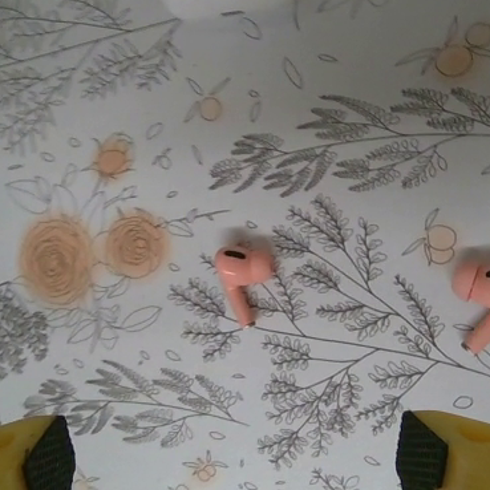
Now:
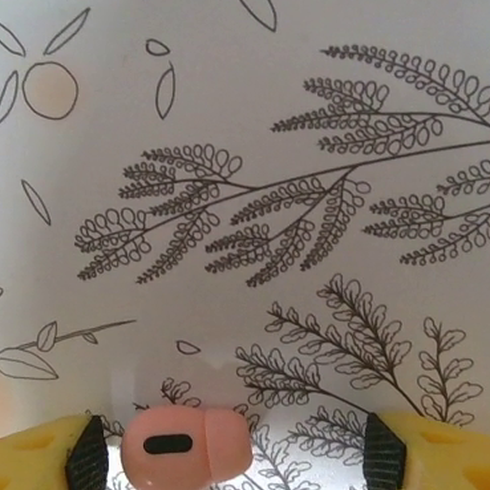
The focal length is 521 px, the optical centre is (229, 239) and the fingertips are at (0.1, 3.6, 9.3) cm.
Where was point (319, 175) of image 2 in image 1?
[315, 148]
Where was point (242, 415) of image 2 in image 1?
[272, 258]
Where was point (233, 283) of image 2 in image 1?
[274, 195]
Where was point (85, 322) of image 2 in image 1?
[209, 209]
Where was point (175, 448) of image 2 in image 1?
[237, 257]
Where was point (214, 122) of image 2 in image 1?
[273, 124]
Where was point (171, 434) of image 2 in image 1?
[236, 251]
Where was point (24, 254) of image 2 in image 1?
[188, 177]
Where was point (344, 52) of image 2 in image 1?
[328, 97]
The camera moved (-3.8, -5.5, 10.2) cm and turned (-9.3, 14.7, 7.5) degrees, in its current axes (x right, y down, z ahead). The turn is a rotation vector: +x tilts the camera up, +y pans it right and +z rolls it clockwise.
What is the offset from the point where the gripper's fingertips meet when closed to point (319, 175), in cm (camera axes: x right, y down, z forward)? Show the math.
Match in image 1: (315, 148)
Lens distortion: small
Without the rotation = (315, 148) rotated by (9.3, -14.7, -7.5) degrees = (162, 56)
Parallax in x = 162 - 319 = -157 px
Pixels from centre = 162 - 229 = -67 px
Depth = (focal length * move right - pixels from centre * move ahead) / parallax = (521 * (-3.8) - (-67) * 10.2) / (-157) = (-1979.8 - (-683.4)) / (-157) = -1296.4 / (-157) = 8.3 cm
Right of the camera = (x - centre x) * depth / focal length = (319 - 229) * 8.3 / 521 = 1.4 cm
Down from the camera = (y - centre y) * depth / focal length = (175 - 239) * 8.3 / 521 = -1.0 cm
Offset = (right, down, depth) - fingertips = (1.4, -1.0, 8.3) - (0.1, 3.6, 9.3) = (1.3, -4.6, -1.0) cm
If I closed now, would that point be between the fingertips? no
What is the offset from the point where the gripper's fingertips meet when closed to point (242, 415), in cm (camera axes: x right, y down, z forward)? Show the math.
Match in image 1: (272, 258)
Lens distortion: small
Without the rotation = (272, 258) rotated by (9.3, -14.7, -7.5) degrees = (134, 176)
Parallax in y = 176 - 415 = -239 px
Pixels from centre = 176 - 239 = -63 px
Depth = (focal length * move down - pixels from centre * move ahead) / parallax = (521 * (-5.5) - (-63) * 10.2) / (-239) = (-2865.5 - (-642.6)) / (-239) = -2222.9 / (-239) = 9.3 cm
Right of the camera = (x - centre x) * depth / focal length = (242 - 229) * 9.3 / 521 = 0.2 cm
Down from the camera = (y - centre y) * depth / focal length = (415 - 239) * 9.3 / 521 = 3.1 cm
Offset = (right, down, depth) - fingertips = (0.2, 3.1, 9.3) - (0.1, 3.6, 9.3) = (0.1, -0.5, 0.0) cm
If I closed now, would that point be between the fingertips? yes
